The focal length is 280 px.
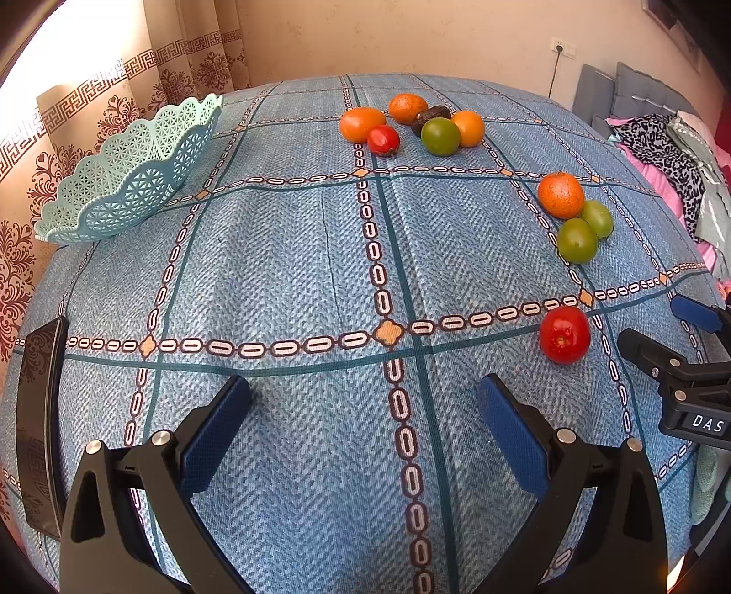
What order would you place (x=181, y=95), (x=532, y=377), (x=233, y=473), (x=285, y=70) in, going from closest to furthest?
(x=233, y=473)
(x=532, y=377)
(x=181, y=95)
(x=285, y=70)

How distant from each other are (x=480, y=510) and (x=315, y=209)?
0.19 meters

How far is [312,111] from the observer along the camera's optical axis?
10.87 inches

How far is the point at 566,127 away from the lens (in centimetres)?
28.2

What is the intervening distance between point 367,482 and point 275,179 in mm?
203

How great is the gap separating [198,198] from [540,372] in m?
0.26

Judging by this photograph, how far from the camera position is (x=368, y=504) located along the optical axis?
0.09 meters

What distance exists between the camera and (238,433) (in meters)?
0.10

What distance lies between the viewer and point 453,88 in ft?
1.15

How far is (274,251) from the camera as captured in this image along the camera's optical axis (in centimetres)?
15.6

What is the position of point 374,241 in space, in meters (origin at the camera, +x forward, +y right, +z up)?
(0.157, 0.007, 0.033)

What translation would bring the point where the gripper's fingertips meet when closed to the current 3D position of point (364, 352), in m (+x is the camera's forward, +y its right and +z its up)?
(-0.007, 0.001, 0.012)

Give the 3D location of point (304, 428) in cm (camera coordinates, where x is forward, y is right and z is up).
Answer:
(10.5, -2.3, -5.2)

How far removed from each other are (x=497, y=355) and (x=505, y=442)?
0.05m

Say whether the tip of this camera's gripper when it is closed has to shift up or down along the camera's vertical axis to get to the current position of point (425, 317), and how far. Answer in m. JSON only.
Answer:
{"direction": "up", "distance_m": 0.026}

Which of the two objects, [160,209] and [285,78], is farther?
[285,78]

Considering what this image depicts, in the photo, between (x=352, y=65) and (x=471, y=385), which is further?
(x=352, y=65)

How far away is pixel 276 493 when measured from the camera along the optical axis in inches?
3.51

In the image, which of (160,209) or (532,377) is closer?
(532,377)

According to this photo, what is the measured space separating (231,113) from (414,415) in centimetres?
40.4

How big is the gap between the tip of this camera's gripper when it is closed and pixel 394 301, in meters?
0.04

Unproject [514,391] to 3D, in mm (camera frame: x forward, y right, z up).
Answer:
(111, 70, -42)

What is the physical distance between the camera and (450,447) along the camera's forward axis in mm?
99

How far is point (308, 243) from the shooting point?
15.9cm

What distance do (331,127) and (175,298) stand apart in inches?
8.83

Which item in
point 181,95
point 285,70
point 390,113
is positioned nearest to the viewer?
point 390,113

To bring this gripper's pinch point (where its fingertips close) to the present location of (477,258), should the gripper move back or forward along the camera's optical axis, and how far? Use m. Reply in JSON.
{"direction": "forward", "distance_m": 0.022}
